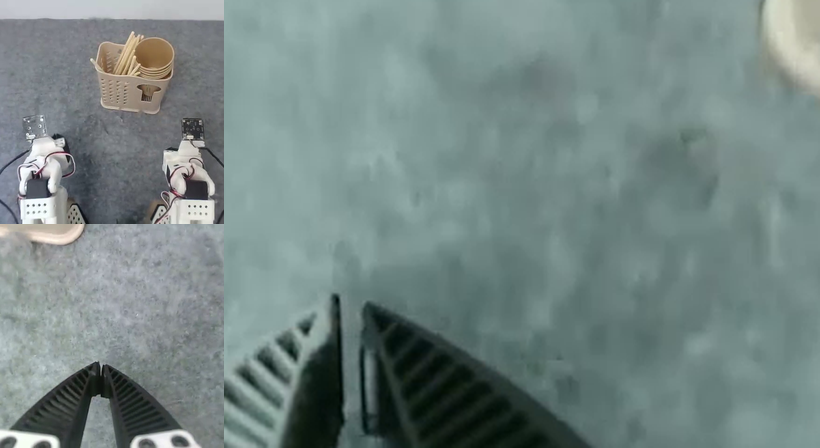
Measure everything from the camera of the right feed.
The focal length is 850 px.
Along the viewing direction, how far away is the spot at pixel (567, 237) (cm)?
17.6 centimeters

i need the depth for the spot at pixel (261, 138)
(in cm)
16.8 centimeters

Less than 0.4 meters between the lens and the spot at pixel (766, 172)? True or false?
true

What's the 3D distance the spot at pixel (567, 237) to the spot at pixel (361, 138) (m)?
0.047 meters

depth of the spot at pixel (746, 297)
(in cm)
18.0 centimeters

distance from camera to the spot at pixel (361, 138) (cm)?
17.3 centimeters

